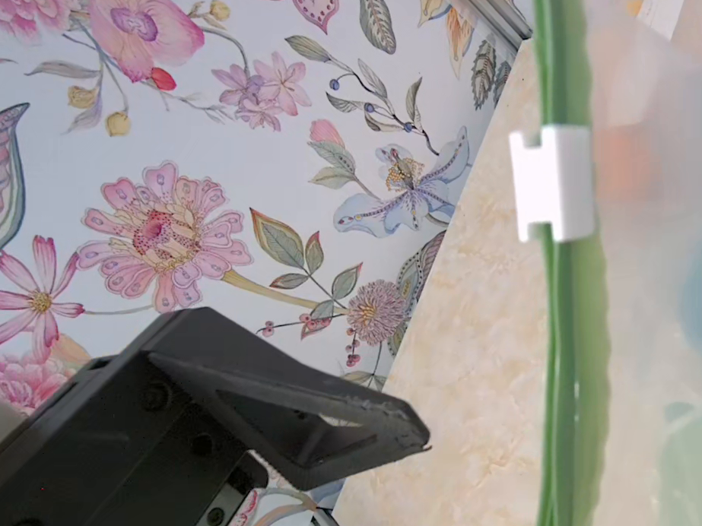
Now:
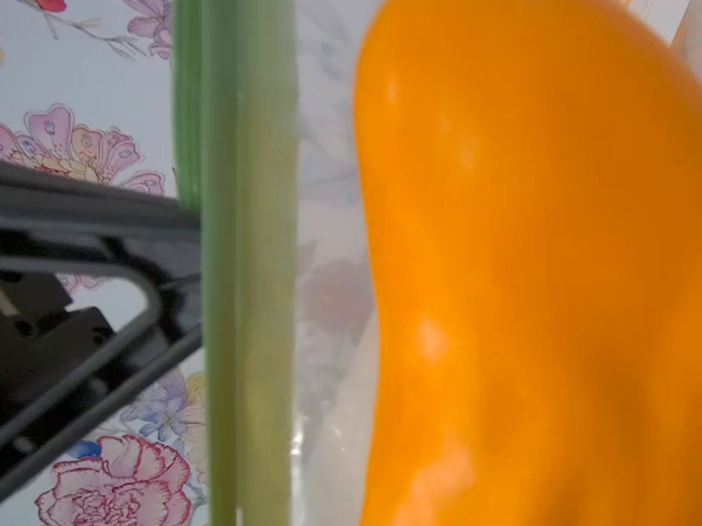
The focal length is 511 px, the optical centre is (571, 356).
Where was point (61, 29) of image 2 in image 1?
[172, 102]
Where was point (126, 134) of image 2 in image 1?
[216, 181]
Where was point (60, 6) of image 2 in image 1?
[172, 85]
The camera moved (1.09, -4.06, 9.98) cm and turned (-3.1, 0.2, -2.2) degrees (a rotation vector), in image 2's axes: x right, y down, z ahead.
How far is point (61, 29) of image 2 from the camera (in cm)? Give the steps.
Same point in image 1: (172, 102)
Lens distortion: small, but non-square pixels can throw off triangulation
Depth ≈ 42.6 cm
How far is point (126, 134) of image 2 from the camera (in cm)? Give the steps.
Same point in image 1: (216, 181)
Lens distortion: small, but non-square pixels can throw off triangulation
Depth ≈ 47.0 cm
